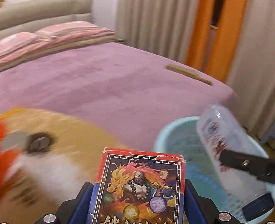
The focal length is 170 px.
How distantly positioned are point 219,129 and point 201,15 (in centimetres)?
181.9

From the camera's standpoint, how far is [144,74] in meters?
1.04

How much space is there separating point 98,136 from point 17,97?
2.343 ft

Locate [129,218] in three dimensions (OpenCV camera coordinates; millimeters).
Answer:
(-5, 59, 84)

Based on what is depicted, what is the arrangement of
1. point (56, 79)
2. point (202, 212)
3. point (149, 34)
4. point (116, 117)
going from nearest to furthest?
point (202, 212)
point (116, 117)
point (56, 79)
point (149, 34)

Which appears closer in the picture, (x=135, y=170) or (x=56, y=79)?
(x=135, y=170)

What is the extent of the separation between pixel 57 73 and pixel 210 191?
1.02 meters

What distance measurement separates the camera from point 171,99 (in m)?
0.80

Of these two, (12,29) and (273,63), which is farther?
(12,29)

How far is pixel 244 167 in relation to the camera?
13.3 cm

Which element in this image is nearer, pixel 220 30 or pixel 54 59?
pixel 54 59

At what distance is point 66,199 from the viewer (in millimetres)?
170

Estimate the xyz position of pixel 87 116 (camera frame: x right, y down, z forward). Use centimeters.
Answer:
(-18.5, 1.2, 62.4)

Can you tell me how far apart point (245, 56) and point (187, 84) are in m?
0.91

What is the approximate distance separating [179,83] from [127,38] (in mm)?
1735

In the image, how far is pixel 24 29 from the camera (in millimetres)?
1442

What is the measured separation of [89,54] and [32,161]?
1.28 m

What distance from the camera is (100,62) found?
117.4 cm

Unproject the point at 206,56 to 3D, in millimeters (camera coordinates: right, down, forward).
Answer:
(749, -631, 1732)

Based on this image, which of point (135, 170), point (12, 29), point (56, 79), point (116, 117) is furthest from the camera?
point (12, 29)

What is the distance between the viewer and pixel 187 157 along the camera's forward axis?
0.43 metres

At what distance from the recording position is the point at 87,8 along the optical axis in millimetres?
1984

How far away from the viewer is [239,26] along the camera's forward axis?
1.32m
